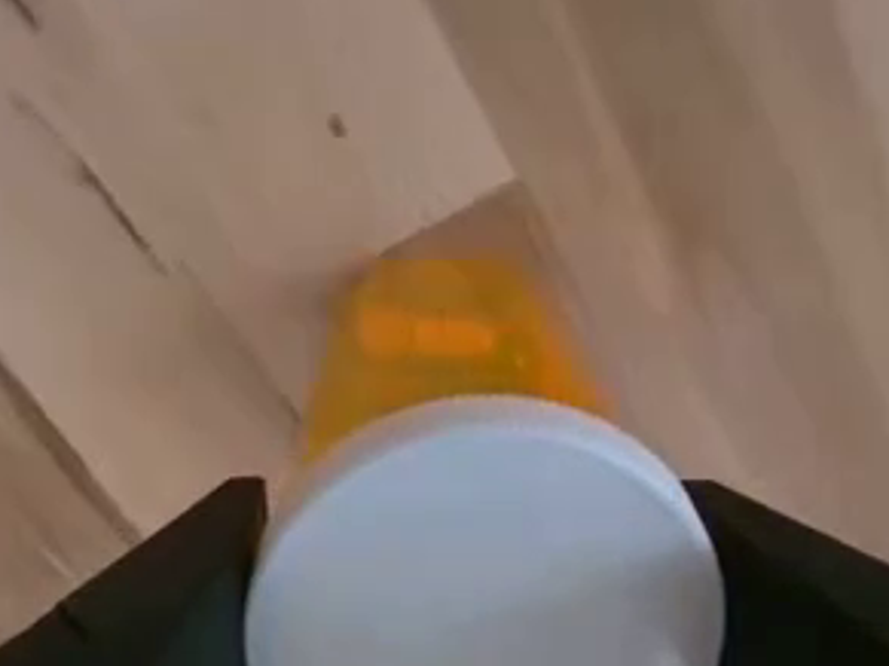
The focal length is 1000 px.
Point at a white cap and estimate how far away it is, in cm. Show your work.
Pixel: (487, 606)
Opposite edges: (248, 609), (722, 609)
Size in the image = 722 − 248 = 474 px
Real size ≈ 3.9 cm
Distance = focal length × real size / size in the image = 1000 × 3.9 / 474 = 8.2 cm
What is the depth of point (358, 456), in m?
0.079
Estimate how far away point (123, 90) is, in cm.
14.7
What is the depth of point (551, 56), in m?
0.145
